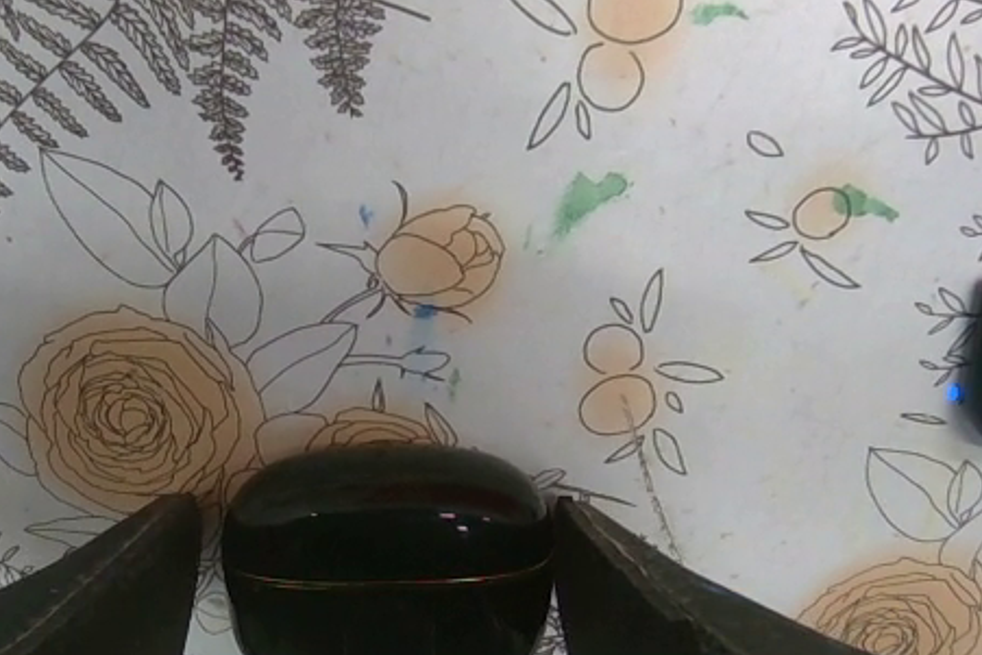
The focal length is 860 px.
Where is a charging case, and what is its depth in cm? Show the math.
Position in the image: (388, 571)
Endpoints: (223, 572), (551, 572)
Size in pixels = 551 - 223 = 328 px
Physical size ~ 5.3 cm
Distance from the camera = focal length * physical size / size in pixels = 860 * 5.3 / 328 = 13.9 cm
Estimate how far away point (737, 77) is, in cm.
12.0
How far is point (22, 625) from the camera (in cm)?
8.9
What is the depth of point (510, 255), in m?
0.131
